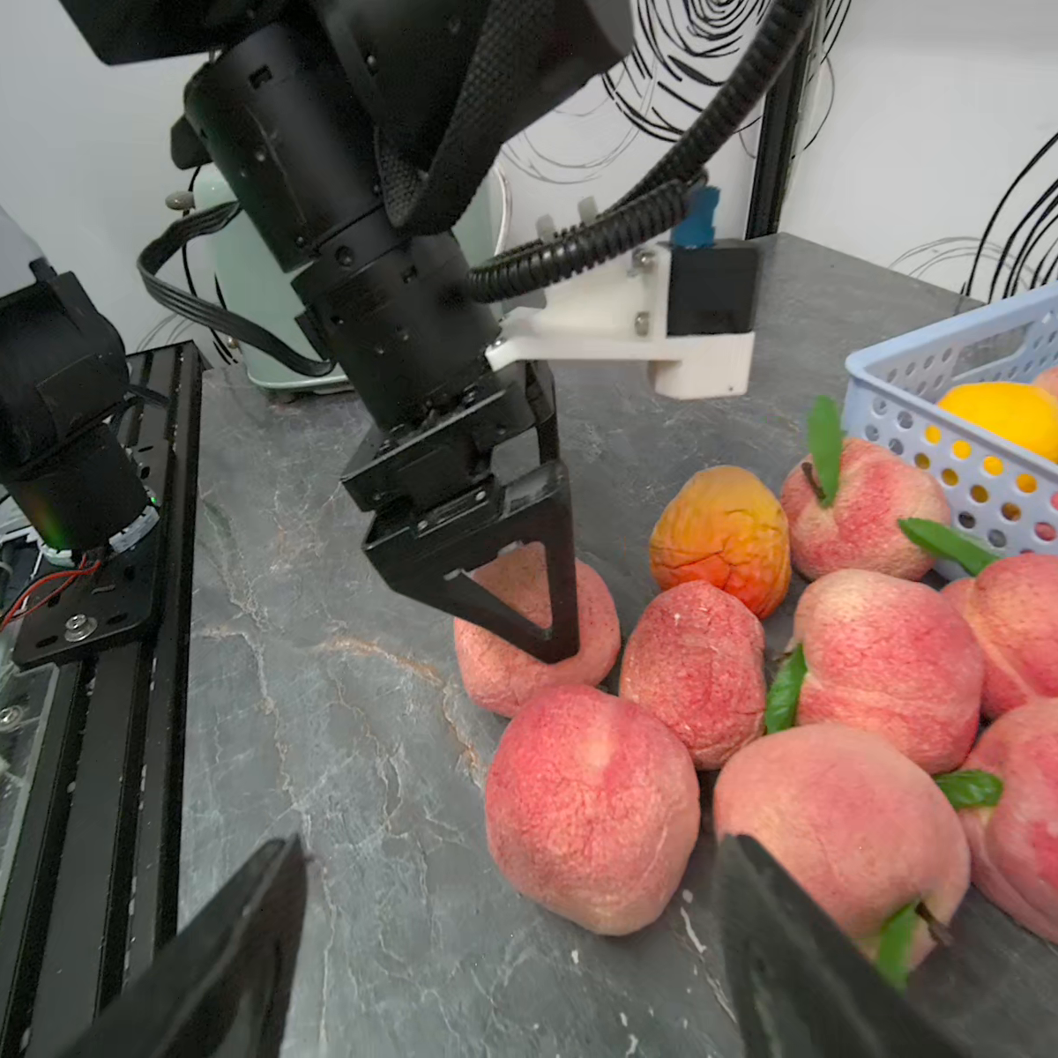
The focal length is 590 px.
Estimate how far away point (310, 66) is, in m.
0.160
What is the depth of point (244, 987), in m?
0.075
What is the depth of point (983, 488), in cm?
27.7
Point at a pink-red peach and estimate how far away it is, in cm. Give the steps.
Pixel: (589, 780)
Endpoints: (493, 758), (689, 855)
Size in the image = sqrt((689 - 493)**2 + (855 - 758)**2) = 219 px
Physical size ~ 6.7 cm
Distance from the camera = focal length * physical size / size in the image = 590 * 6.7 / 219 = 18.1 cm
